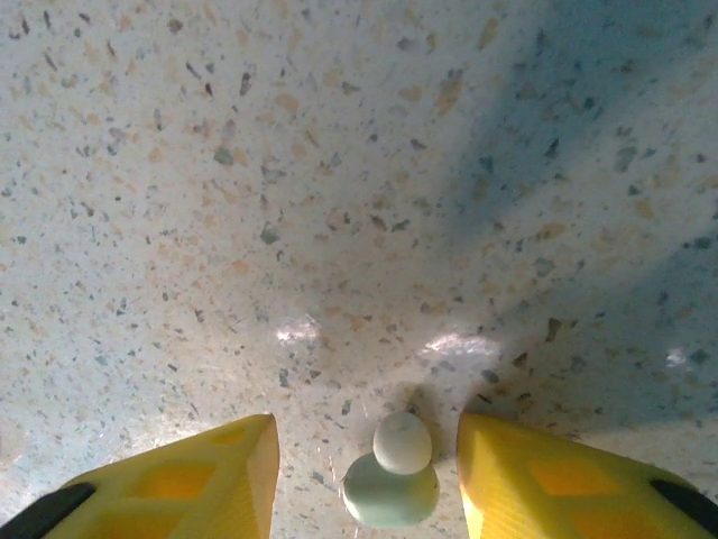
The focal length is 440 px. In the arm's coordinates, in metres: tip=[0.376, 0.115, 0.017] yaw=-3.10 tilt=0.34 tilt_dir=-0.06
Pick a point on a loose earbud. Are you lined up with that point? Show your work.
Loose earbud: at (393, 483)
Going straight down, the gripper lands at: (367, 437)
Gap right in the picture: about 0.007 m
Gap up in the picture: about -0.003 m
Picture right, in the arm's axes = (cos(yaw), sin(yaw)) = (cos(-3.10), sin(-3.10)) = (-0.999, -0.042)
Picture up, in the arm's axes = (-sin(yaw), cos(yaw)) = (0.042, -0.999)
Move = gap right * picture right + gap up * picture up = 0.007 * (-0.999, -0.042) + (-0.003) * (0.042, -0.999) = (-0.007, 0.003) m
New position = tip + move = (0.376, 0.115) + (-0.007, 0.003) = (0.369, 0.118) m
Distance to move = sqrt((-0.007)^2 + 0.003^2) = 0.008 m
Lined up (within 0.02 m)? 0.008 < 0.02, so yes
